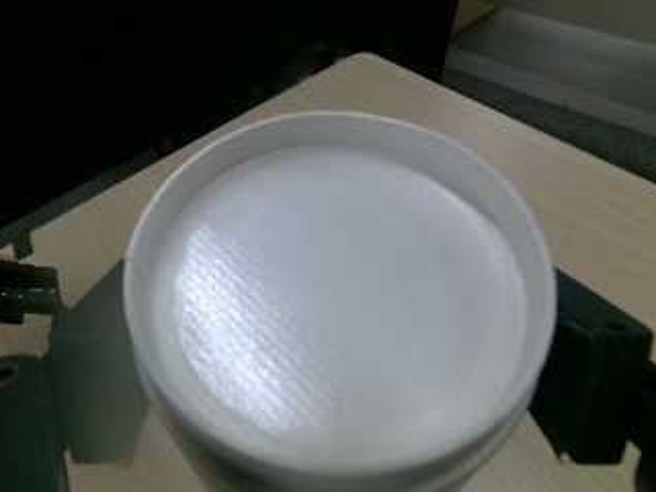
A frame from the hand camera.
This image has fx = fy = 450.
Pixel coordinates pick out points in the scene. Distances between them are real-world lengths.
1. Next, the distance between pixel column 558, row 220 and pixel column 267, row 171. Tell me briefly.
Somewhere around 0.410 metres.
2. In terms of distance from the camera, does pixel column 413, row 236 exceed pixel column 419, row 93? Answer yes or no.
no
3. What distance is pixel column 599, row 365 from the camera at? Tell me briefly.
That's 0.071 metres.
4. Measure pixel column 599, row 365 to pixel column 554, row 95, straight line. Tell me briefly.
approx 1.864 metres
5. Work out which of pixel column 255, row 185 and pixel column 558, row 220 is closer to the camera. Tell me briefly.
Closer: pixel column 255, row 185
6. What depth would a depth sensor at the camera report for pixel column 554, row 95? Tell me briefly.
Pixel column 554, row 95 sits about 1.673 metres away.
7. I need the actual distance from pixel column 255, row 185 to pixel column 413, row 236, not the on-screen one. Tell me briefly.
0.032 metres
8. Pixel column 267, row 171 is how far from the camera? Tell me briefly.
Roughly 0.089 metres from the viewpoint.
